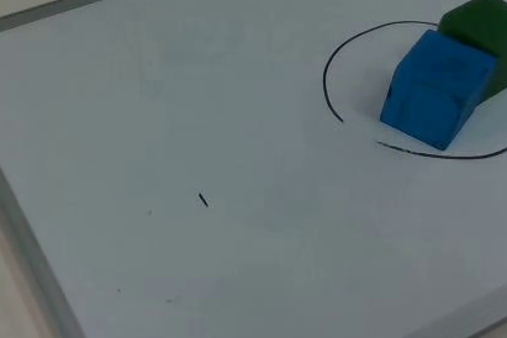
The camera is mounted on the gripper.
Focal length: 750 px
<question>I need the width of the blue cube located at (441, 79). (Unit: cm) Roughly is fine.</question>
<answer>6 cm</answer>
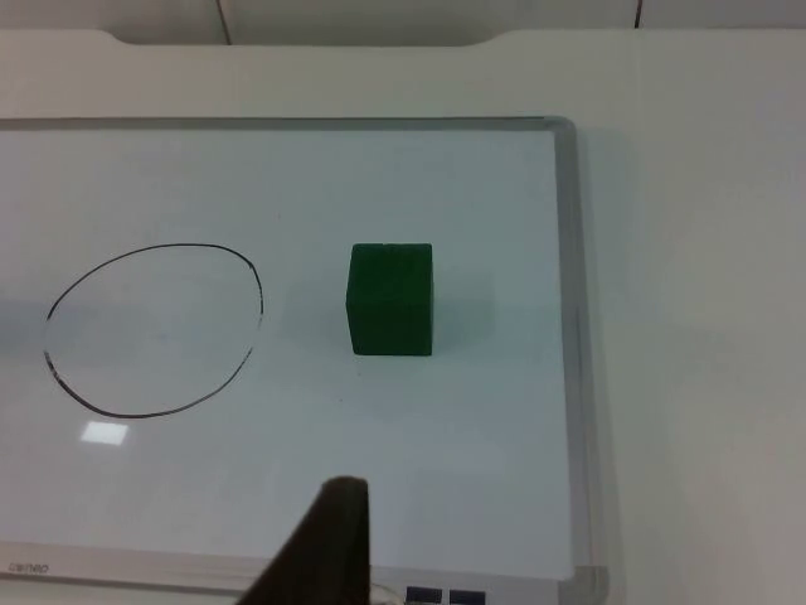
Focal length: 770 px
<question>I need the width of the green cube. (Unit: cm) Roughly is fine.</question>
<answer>5 cm</answer>
